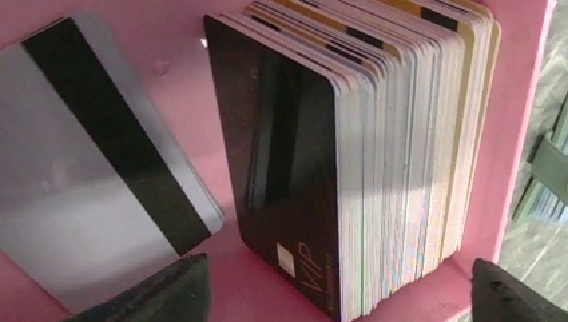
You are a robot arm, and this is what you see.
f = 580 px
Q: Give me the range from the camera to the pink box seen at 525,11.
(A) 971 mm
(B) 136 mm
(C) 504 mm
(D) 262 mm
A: B
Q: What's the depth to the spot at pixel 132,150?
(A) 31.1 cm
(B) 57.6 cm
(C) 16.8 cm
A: C
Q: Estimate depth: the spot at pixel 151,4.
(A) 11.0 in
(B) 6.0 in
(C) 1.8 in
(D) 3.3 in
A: B
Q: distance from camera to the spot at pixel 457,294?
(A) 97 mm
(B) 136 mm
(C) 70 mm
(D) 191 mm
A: D
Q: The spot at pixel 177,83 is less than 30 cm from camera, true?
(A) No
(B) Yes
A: B
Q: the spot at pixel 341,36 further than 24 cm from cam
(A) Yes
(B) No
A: B
